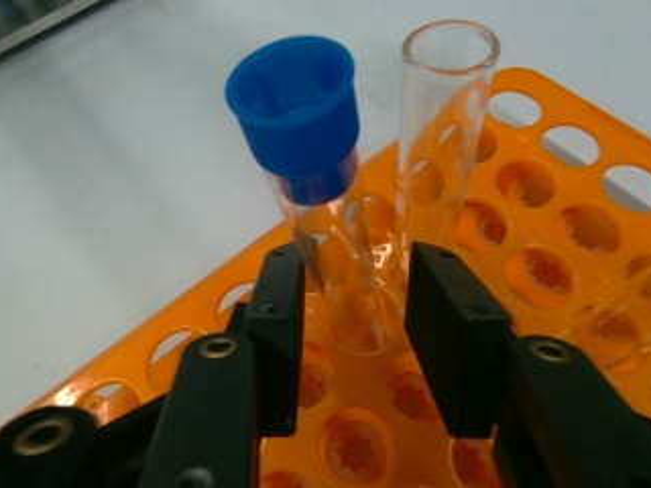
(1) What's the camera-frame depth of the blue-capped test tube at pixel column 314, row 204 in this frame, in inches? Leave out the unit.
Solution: 2.2
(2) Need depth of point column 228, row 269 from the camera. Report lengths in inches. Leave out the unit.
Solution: 5.1
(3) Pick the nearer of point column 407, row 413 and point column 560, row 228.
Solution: point column 407, row 413
